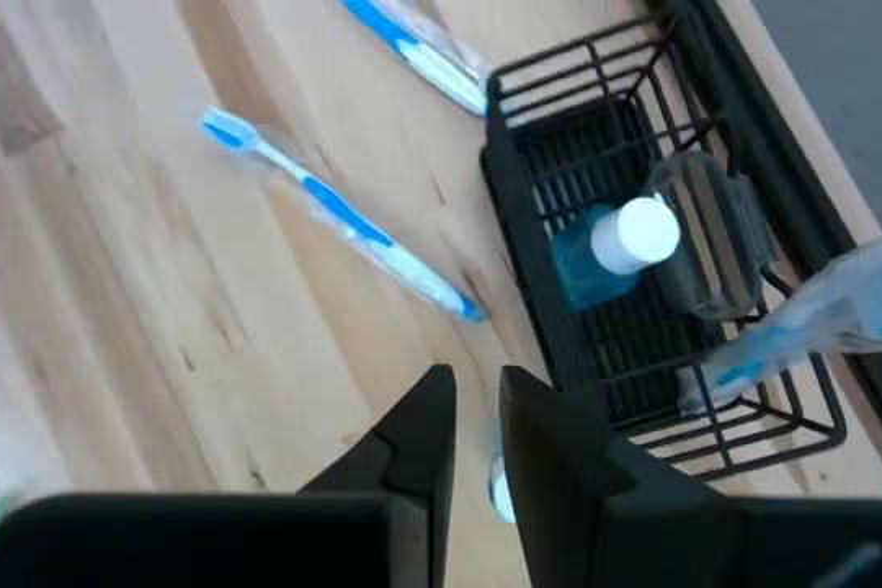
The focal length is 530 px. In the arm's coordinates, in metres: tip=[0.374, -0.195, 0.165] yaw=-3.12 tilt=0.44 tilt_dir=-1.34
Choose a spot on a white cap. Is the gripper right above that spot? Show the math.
White cap: at (634, 237)
Where the gripper would land: (478, 353)
Error right in the image ≈ 0.052 m
Error up in the image ≈ 0.042 m
Image right, in the arm's axes = (cos(yaw), sin(yaw)) = (cos(-3.12), sin(-3.12)) = (-1.000, -0.022)
Image up, in the arm's axes = (-sin(yaw), cos(yaw)) = (0.022, -1.000)
Move = error right × image right + error up × image up = 0.052 × (-1.000, -0.022) + 0.042 × (0.022, -1.000) = (-0.051, -0.043) m
Target = tip + move = (0.374, -0.195) + (-0.051, -0.043) = (0.323, -0.238) m
Distance to move = √((-0.051)² + (-0.043)²) = 0.067 m
Lined up (within 0.02 m)? 0.067 ≥ 0.02, so no
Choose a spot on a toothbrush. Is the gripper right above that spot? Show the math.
Toothbrush: at (232, 129)
Where the gripper would land: (478, 353)
Error right in the image ≈ -0.128 m
Error up in the image ≈ 0.118 m
Image right, in the arm's axes = (cos(yaw), sin(yaw)) = (cos(-3.12), sin(-3.12)) = (-1.000, -0.022)
Image up, in the arm's axes = (-sin(yaw), cos(yaw)) = (0.022, -1.000)
Move = error right × image right + error up × image up = -0.128 × (-1.000, -0.022) + 0.118 × (0.022, -1.000) = (0.131, -0.115) m
Target = tip + move = (0.374, -0.195) + (0.131, -0.115) = (0.505, -0.310) m
Distance to move = √(0.131² + (-0.115)²) = 0.174 m
Lined up (within 0.02 m)? 0.174 ≥ 0.02, so no
